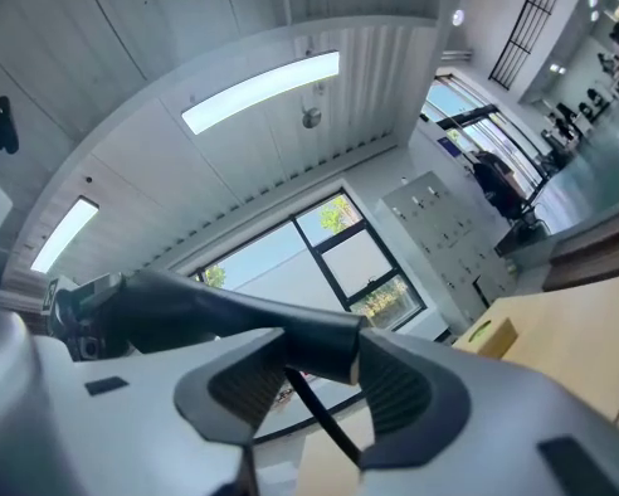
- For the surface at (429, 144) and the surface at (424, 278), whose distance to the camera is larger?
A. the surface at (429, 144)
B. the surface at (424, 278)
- A
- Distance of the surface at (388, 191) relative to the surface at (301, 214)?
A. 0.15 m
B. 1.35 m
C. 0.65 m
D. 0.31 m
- B
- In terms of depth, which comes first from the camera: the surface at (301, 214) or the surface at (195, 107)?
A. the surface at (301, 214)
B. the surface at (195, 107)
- B
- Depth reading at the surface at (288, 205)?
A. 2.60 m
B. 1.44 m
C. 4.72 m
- A
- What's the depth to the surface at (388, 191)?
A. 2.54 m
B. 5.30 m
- A
